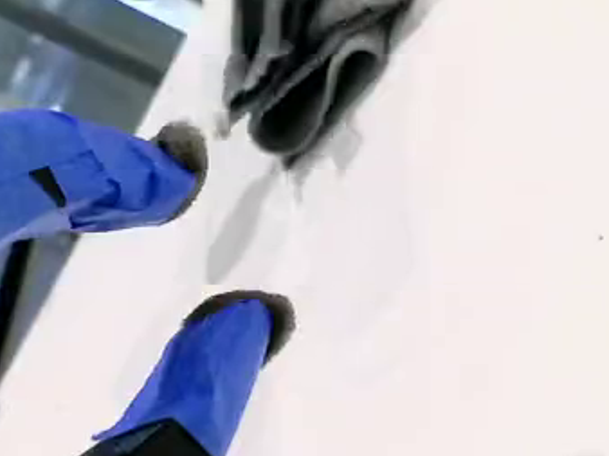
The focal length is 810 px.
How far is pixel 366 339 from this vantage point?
0.910 feet

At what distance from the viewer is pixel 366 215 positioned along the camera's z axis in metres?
0.31

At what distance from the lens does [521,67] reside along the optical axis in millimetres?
255

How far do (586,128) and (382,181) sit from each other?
105 mm

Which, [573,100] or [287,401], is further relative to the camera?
[287,401]

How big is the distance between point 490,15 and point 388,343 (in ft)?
0.40

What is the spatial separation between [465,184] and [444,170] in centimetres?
1.6

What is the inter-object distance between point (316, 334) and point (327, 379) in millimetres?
24

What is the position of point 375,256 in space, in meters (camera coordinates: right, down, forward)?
(0.026, 0.010, 0.294)

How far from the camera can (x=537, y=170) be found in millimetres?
227

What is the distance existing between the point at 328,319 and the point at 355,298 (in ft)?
0.06

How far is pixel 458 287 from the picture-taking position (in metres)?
0.24

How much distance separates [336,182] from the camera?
1.146 ft

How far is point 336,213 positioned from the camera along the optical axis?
33.8 cm

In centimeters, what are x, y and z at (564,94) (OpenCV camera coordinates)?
(7.4, -3.8, 23.0)

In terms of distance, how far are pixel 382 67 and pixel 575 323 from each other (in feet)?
0.61

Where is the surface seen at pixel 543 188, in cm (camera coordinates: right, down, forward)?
(6.6, -1.1, 22.3)

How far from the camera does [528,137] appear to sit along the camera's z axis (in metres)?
0.24

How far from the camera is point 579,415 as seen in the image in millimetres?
182
